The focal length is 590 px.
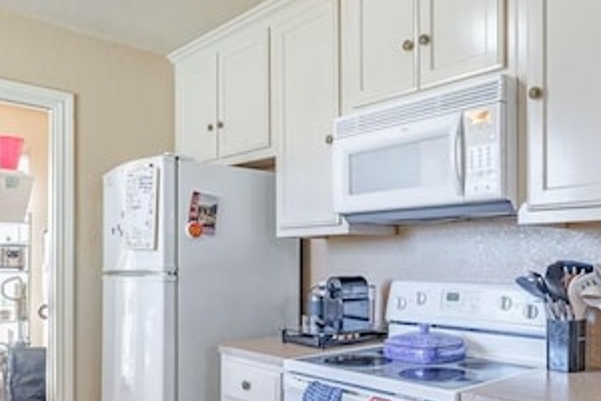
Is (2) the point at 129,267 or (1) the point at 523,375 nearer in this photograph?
(1) the point at 523,375

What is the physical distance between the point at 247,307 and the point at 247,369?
503 millimetres

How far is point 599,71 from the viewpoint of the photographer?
5.08ft

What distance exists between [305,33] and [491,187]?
1.24 m

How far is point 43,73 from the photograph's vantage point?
325 cm

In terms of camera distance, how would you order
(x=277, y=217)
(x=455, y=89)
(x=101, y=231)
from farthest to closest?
(x=101, y=231)
(x=277, y=217)
(x=455, y=89)

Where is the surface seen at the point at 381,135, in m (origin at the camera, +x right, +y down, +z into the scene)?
(0.30, -0.23, 2.08)

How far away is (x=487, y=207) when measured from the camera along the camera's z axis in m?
1.86

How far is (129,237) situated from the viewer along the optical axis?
108 inches

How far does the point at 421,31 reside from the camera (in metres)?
2.06

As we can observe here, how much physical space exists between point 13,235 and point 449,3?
419cm

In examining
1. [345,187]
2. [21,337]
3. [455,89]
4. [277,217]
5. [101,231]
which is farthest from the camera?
[21,337]

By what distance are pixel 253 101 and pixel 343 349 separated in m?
1.31

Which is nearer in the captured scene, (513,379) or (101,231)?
(513,379)

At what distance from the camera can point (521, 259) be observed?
2.00 metres

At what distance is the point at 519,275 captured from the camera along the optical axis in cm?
197

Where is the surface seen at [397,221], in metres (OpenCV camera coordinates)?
(0.39, 0.09, 2.30)

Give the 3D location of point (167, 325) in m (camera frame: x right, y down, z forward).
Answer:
(-0.54, 0.53, 2.51)

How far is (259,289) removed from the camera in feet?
9.20

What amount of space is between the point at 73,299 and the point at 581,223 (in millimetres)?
2521

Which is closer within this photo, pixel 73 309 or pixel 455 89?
pixel 455 89

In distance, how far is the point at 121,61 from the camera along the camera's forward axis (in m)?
3.50

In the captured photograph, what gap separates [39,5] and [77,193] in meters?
0.90
